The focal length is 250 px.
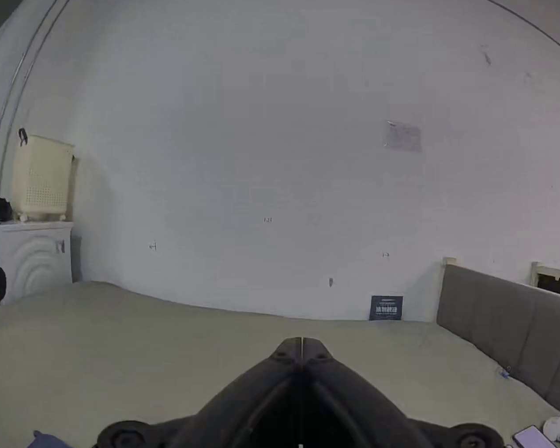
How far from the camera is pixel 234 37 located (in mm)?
1248

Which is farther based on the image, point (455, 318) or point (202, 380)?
point (455, 318)

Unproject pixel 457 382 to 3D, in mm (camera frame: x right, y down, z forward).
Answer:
(510, 467, 511)

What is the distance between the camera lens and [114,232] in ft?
4.26

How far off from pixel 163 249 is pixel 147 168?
458 mm

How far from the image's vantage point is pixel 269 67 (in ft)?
4.03

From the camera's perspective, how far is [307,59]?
1211mm

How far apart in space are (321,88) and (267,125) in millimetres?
352

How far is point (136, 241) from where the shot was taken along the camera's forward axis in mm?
1280

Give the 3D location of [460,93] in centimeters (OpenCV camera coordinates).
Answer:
(106.8, -81.2, 111.8)

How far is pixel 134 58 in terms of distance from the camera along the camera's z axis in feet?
4.33

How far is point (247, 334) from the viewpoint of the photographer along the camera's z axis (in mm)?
921

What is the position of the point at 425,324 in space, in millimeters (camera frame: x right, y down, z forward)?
(695, 487, 1011)

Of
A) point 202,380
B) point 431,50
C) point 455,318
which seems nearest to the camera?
point 202,380

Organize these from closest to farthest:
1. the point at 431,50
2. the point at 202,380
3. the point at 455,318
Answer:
the point at 202,380, the point at 455,318, the point at 431,50

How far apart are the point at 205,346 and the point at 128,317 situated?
0.41 metres

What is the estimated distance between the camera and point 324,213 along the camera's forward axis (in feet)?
3.93

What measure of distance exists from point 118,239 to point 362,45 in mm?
1825

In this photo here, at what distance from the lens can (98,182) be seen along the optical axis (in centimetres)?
131.8

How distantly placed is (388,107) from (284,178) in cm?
68.8

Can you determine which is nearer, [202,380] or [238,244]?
[202,380]

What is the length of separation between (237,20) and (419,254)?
177.3cm

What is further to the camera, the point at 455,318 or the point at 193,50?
the point at 193,50
